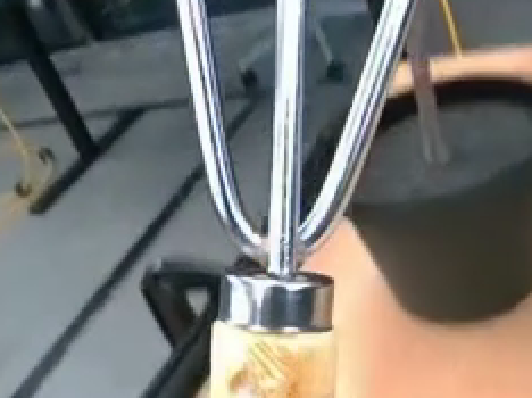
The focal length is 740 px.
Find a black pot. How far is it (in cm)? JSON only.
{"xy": [449, 217], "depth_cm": 34.4}
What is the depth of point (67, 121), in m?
2.88
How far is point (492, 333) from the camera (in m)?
0.39
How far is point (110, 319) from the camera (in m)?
2.06
